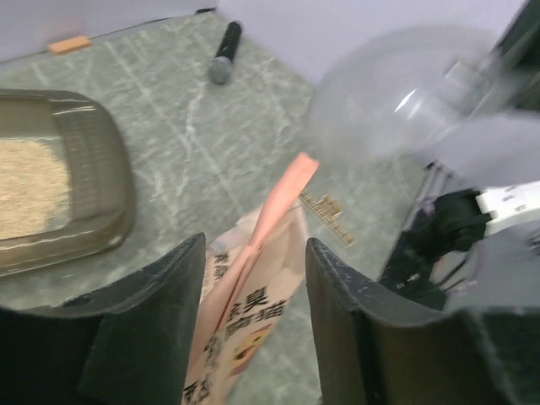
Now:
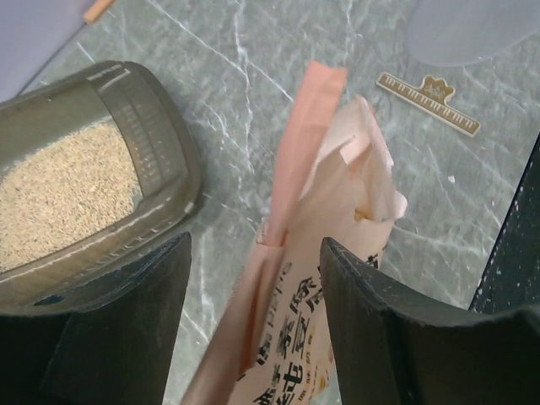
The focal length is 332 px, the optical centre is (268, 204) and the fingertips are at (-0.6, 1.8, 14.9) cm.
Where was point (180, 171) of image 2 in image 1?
[118, 206]
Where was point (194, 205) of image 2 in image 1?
[120, 240]
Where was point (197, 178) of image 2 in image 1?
[130, 217]
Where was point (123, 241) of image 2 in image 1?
[36, 255]
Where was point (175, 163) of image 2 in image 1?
[114, 198]
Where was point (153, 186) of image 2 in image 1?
[86, 212]
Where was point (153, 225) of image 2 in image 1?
[74, 247]
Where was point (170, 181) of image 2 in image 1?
[106, 212]
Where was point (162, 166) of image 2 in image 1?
[101, 197]
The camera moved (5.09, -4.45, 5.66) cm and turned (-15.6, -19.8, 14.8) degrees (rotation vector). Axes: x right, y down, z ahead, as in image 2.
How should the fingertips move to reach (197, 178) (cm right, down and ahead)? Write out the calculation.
Match in image 1: (130, 217)
Lens distortion: small
Without the rotation = (130, 217) rotated by (15.6, 19.8, -14.8) degrees = (246, 147)
Shift in x = 246 - 197 = 49 px
Pixels from centre = 246 - 268 = -22 px
Depth = (focal length · move right - pixels from centre · move ahead) / shift = (332 · 5.09 - (-22) · 5.66) / 49 = (1689.88 - (-124.52)) / 49 = 1814.4 / 49 = 37.0 cm
Right of the camera = (x - centre x) · depth / focal length = (197 - 268) · 37.0 / 332 = -7.9 cm
Down from the camera = (y - centre y) · depth / focal length = (178 - 204) · 37.0 / 332 = -2.9 cm
From the fingertips = (right, down, depth) - fingertips = (-7.9, -2.9, 37.0) - (-0.6, 1.8, 14.9) = (-7.3, -4.7, 22.1) cm
Between the fingers? no
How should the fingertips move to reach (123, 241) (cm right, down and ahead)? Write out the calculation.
Match in image 1: (36, 255)
Lens distortion: small
Without the rotation = (36, 255) rotated by (15.6, 19.8, -14.8) degrees = (186, 198)
Shift in x = 186 - 123 = 63 px
Pixels from centre = 186 - 268 = -82 px
Depth = (focal length · move right - pixels from centre · move ahead) / shift = (332 · 5.09 - (-82) · 5.66) / 63 = (1689.88 - (-464.12)) / 63 = 2154 / 63 = 34.2 cm
Right of the camera ≈ -15.1 cm
Down from the camera ≈ 3.8 cm
From the fingertips = (right, down, depth) - fingertips = (-15.1, 3.8, 34.2) - (-0.6, 1.8, 14.9) = (-14.5, 2.0, 19.3) cm
Between the fingers? no
